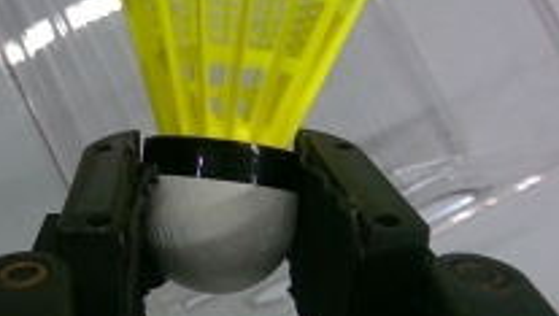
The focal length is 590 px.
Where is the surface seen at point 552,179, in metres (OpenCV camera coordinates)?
(0.115, 0.009, 0.281)

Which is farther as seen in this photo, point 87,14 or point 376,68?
point 376,68

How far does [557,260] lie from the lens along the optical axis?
0.913 feet

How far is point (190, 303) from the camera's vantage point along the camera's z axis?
23.9cm

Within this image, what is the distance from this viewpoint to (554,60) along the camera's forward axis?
11.25 inches

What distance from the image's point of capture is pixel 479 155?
0.899ft

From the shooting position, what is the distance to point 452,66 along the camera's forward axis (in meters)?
0.274

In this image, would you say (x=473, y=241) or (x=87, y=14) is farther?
(x=473, y=241)

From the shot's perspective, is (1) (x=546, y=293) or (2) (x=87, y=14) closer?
(2) (x=87, y=14)

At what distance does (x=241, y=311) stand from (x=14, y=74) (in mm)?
138

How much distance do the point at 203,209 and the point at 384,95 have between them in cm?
18.9

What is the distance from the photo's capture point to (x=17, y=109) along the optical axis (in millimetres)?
231

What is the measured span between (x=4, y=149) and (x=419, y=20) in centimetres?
18.8

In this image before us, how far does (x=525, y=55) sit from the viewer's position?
28.3cm

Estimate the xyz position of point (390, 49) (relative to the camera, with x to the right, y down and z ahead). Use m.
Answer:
(0.046, -0.047, 0.269)

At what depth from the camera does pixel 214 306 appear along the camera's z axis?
0.242 meters

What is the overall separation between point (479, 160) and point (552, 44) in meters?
0.062
